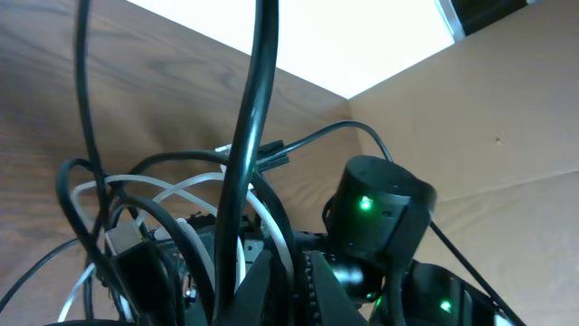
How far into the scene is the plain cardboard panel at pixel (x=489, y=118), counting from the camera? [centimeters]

75

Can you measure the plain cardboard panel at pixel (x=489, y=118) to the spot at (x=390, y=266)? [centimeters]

72

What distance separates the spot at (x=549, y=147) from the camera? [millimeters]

679

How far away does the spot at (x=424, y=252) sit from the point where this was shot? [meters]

0.84

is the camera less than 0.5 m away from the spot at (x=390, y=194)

yes

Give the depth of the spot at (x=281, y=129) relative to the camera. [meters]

0.66

